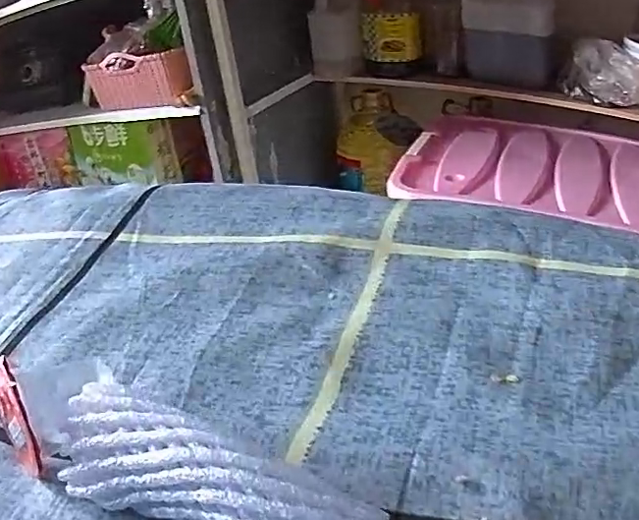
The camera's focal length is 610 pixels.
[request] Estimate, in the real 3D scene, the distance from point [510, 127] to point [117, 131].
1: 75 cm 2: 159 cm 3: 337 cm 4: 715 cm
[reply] 1
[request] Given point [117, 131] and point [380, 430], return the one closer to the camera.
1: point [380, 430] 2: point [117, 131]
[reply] 1
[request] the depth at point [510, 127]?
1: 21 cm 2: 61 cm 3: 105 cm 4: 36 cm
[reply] 3
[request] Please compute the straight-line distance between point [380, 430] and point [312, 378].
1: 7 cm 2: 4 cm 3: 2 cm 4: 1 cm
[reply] 2
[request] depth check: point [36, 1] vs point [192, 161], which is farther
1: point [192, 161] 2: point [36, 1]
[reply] 1
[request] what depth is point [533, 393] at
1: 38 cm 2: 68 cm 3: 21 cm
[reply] 3
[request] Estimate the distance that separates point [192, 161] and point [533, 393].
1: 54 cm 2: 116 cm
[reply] 2
